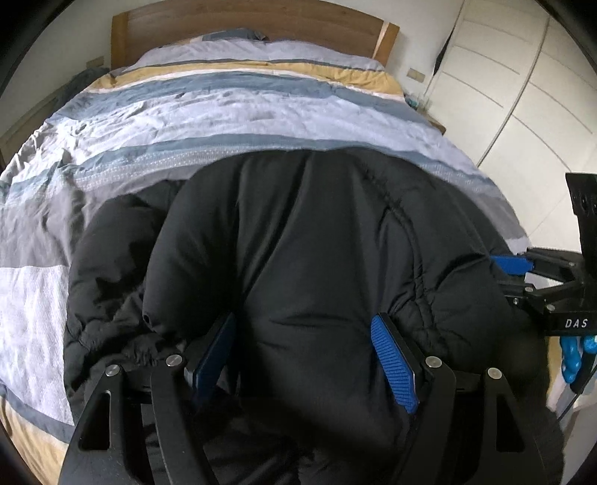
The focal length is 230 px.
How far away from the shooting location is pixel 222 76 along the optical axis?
61.9 cm

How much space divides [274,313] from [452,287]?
0.312ft

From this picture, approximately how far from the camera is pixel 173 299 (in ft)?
0.290

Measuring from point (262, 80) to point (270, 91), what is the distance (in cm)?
14.7

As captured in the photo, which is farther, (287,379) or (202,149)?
(202,149)

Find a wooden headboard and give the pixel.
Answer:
(253, 18)

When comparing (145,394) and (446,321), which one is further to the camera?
(446,321)

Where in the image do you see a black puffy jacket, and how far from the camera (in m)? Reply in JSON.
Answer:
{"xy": [306, 238], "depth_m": 0.123}

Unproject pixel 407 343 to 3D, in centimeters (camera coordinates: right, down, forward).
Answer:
(4.3, 3.7, 8.4)

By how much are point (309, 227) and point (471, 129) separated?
1698 mm

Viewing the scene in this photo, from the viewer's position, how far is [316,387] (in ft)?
0.301

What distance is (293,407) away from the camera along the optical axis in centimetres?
8.7

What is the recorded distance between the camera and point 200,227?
4.27 inches

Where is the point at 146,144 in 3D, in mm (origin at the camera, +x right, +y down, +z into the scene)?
(-290, -203, 315)

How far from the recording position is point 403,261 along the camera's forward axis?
119mm

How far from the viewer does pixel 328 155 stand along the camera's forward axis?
15.6 cm

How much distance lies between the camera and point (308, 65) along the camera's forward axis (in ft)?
2.745

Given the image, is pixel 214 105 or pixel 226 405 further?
pixel 214 105

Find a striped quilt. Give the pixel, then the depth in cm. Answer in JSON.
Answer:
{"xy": [223, 108], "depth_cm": 43.6}

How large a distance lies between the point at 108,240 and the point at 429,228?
0.203m
